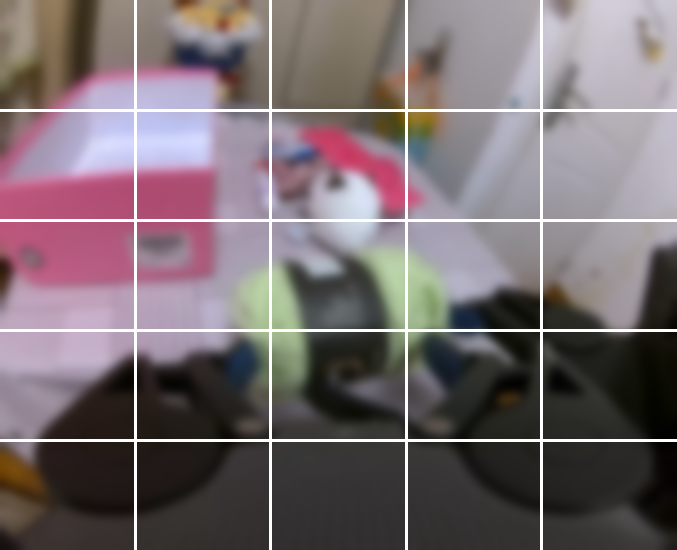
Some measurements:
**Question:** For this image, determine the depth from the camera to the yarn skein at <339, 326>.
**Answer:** 0.144 m

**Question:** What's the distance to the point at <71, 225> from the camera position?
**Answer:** 0.168 m

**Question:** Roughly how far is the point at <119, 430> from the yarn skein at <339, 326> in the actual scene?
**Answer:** 0.107 m

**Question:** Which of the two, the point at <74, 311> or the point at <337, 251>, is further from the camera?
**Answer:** The point at <337, 251>

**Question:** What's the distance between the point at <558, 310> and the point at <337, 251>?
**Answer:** 0.217 m

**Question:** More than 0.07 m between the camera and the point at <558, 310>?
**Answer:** Yes

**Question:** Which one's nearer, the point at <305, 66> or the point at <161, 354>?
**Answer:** The point at <161, 354>

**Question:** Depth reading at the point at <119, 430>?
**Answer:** 0.048 m

